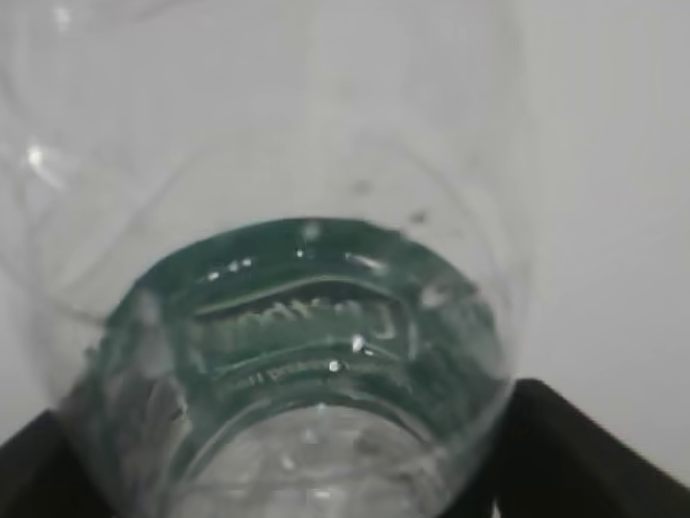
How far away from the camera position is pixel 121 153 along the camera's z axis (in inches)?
11.46

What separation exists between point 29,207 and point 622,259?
208 mm

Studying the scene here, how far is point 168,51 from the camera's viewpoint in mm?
354

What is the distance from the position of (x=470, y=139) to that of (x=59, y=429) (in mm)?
225

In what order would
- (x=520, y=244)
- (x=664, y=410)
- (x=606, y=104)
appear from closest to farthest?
(x=664, y=410) → (x=520, y=244) → (x=606, y=104)

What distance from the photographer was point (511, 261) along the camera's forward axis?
234 millimetres

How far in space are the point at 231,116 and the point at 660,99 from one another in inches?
7.11

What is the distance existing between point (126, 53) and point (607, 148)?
0.751ft

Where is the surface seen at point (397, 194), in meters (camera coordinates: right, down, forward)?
(0.020, -0.024, 0.268)

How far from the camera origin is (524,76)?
32.5cm

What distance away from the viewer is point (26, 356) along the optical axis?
20.6cm

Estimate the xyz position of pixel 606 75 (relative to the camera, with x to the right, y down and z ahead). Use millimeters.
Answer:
(115, -81, 323)

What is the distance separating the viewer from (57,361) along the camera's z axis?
0.206m

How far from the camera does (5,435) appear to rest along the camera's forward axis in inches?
7.33

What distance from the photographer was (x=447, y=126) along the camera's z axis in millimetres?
300

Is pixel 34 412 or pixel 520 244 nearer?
pixel 34 412

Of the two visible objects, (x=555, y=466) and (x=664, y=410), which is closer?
(x=555, y=466)

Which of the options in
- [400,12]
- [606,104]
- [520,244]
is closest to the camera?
[520,244]

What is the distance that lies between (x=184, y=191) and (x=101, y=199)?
0.103 ft

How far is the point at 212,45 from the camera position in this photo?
1.175 feet

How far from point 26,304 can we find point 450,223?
14.3 cm

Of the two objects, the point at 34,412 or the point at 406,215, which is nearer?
the point at 34,412

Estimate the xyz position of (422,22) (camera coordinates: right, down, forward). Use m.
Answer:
(0.039, -0.121, 0.370)
